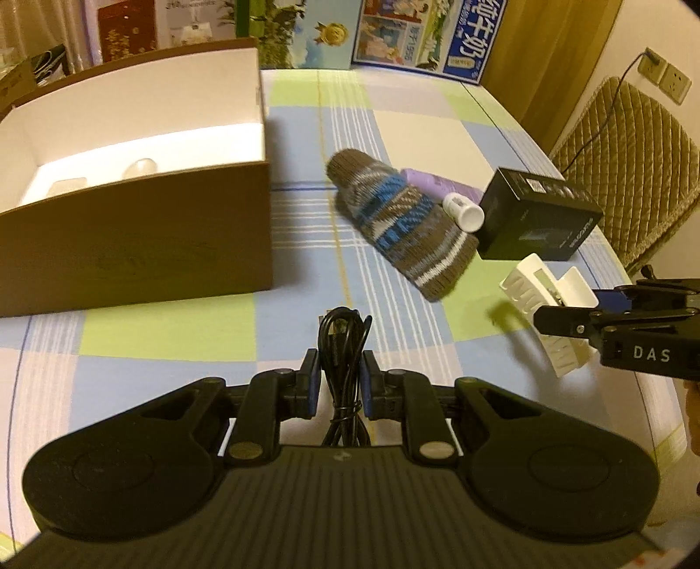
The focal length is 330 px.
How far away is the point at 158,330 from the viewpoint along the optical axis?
211 mm

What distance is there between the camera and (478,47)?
49.2 centimetres

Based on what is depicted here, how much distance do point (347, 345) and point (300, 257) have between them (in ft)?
0.453

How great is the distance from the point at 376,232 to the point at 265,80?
1.221 feet

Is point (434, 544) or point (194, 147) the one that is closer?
point (434, 544)

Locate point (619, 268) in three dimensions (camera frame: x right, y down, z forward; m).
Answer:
(0.376, -0.012, 0.323)

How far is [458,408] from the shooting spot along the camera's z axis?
0.088m

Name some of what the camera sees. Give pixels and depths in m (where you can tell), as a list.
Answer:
- coiled black cable (343, 345)
- purple tube (437, 186): 0.312 m
- open brown cardboard box (131, 205): 0.144 m
- striped knitted hat (402, 227): 0.251 m
- black product box (538, 219): 0.250 m
- quilted chair (625, 162)

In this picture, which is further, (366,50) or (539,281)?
(366,50)

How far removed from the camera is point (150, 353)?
200 millimetres

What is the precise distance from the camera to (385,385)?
0.332 feet

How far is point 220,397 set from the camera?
8.7 cm

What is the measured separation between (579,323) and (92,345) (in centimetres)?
33.5

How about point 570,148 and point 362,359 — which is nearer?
point 362,359

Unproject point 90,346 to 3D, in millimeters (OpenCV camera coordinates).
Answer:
(-193, 53, 192)

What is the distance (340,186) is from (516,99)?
0.781 meters

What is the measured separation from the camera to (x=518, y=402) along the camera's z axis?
0.076 meters

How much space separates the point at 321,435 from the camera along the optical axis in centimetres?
18.8
